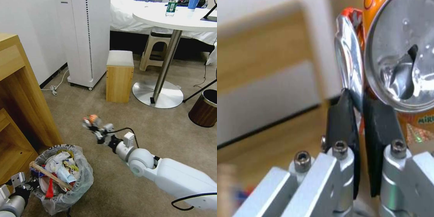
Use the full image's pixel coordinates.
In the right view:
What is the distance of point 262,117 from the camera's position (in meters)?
1.054

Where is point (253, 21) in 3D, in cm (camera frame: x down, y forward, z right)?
(-14.7, 43.6, -16.1)

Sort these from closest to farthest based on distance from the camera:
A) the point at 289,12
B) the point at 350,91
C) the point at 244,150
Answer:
the point at 350,91 → the point at 289,12 → the point at 244,150

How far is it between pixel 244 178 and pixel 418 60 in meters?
0.747

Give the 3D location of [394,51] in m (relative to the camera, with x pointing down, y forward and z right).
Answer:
(-0.031, 0.134, 0.051)

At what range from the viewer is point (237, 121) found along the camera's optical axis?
3.415 ft

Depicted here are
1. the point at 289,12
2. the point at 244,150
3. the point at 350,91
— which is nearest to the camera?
the point at 350,91

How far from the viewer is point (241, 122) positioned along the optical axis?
1.048 m

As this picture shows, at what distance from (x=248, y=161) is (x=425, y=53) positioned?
79.2 cm

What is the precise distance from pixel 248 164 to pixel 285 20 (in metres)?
0.521

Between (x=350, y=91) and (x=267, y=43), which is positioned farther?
(x=267, y=43)

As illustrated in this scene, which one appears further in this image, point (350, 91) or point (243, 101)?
point (243, 101)

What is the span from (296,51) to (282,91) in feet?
1.858

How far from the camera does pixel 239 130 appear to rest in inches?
41.76

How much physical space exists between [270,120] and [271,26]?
67.5cm

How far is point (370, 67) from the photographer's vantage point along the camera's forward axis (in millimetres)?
137

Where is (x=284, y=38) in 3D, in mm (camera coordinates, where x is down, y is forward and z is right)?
(-126, 457, -97)

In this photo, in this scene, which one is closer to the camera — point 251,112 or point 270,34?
point 270,34

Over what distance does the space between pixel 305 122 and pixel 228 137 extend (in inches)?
18.58

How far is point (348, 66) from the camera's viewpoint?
0.460ft

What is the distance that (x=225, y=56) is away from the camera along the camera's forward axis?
0.445 m

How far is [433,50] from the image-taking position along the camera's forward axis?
0.132 metres

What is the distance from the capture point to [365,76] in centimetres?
13.6
